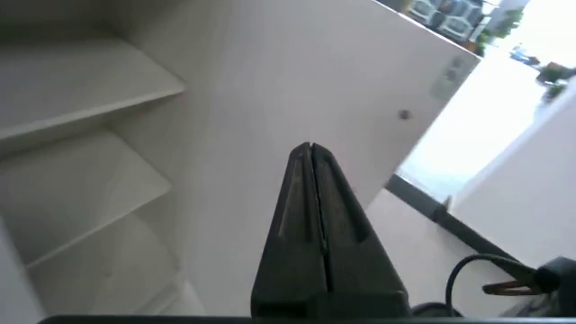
Looking through the camera, the spot at 52,164 is about 49.4 cm away.
Along the camera's viewing axis, the spot at 131,138 is 57.6 cm out.
The estimated depth of the spot at 63,295 from the camera is 55.5 cm.
